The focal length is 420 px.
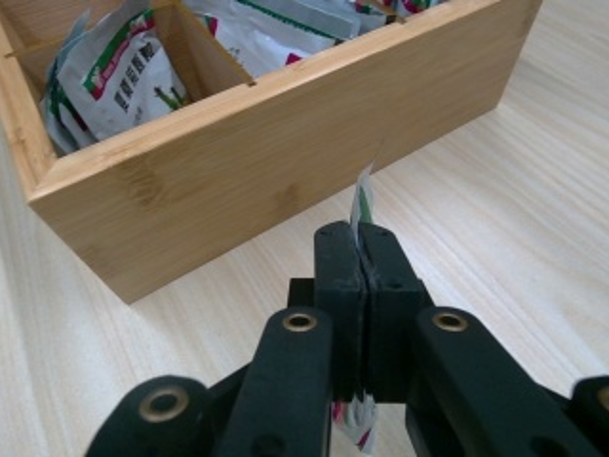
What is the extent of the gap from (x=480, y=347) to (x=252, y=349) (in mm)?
120

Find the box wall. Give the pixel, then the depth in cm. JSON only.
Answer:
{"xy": [275, 172], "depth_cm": 17.4}

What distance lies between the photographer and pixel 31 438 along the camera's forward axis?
15.4cm

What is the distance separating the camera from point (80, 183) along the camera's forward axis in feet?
0.416

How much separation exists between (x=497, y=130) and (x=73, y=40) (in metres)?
0.212

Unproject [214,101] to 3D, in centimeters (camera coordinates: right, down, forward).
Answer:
(-3.1, -4.3, 14.3)

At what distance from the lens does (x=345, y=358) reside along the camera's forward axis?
8.2cm

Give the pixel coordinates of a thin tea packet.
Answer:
(362, 202)

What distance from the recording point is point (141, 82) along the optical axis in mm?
178

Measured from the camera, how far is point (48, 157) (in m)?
0.131

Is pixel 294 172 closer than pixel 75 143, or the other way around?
pixel 75 143

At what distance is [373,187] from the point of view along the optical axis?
0.701 ft

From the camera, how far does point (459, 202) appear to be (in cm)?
20.6

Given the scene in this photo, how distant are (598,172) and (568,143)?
0.91 inches

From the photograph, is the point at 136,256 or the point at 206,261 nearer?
the point at 136,256

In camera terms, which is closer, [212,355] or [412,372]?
[412,372]

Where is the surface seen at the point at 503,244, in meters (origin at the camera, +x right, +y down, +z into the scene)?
(0.094, 0.008, 0.192)

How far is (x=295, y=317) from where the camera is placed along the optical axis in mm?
73

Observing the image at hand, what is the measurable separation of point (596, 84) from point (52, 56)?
0.985ft
